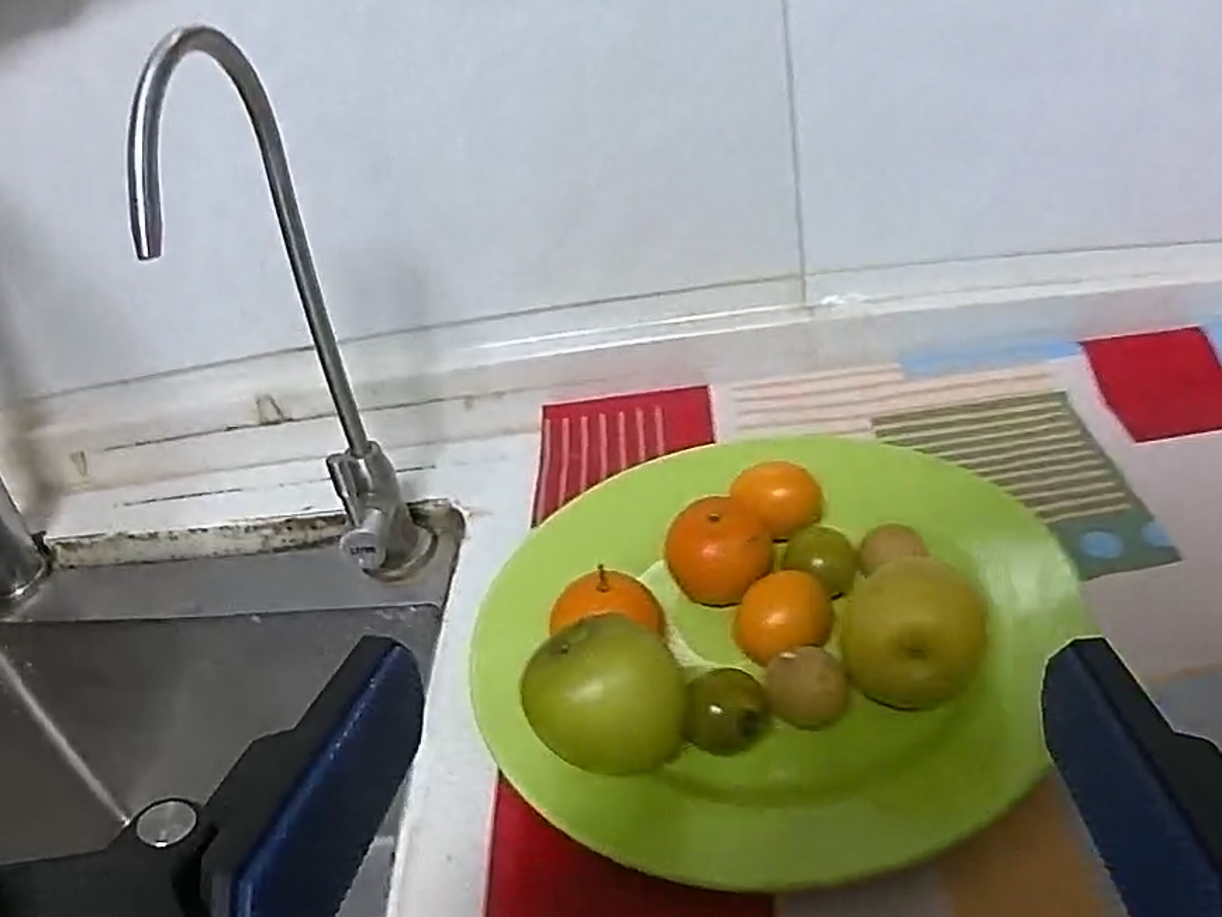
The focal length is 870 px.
the large green fruit at x=604, y=690 grasp width - 4.8 centimetres
the tap at x=386, y=538 vs the green plate nearer - the green plate
the large green fruit at x=604, y=690 z-depth - 23.6 centimetres
